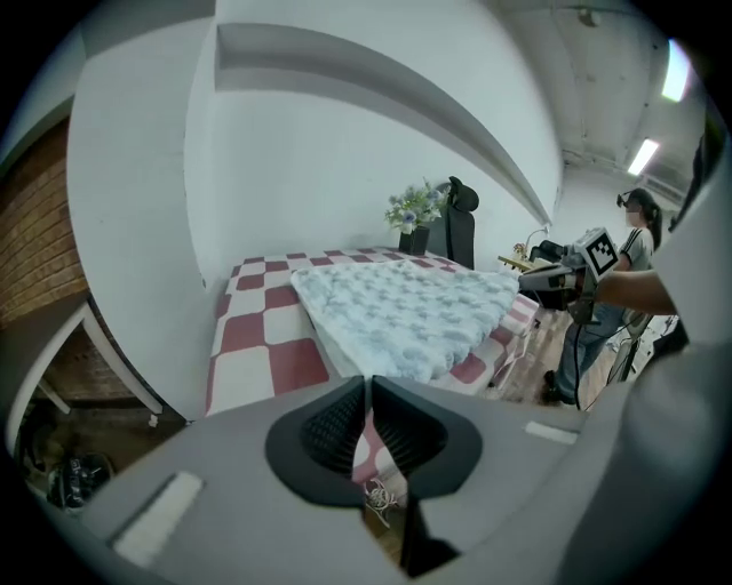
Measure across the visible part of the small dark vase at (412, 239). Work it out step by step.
True size ≈ 11.7 cm
Opposite edges: (400, 237), (427, 242)
Size in pixels = √((427 - 400)² + (242 - 237)²) = 27 px
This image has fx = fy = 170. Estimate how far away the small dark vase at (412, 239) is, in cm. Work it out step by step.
Depth = focal length × true size / size in pixels = 170 × 11.7 / 27 = 73.7 cm
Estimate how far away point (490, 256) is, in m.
1.52
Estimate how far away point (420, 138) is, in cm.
63.8
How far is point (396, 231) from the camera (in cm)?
81.9
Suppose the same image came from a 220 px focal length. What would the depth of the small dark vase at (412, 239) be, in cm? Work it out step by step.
Depth = focal length × true size / size in pixels = 220 × 11.7 / 27 = 95.3 cm
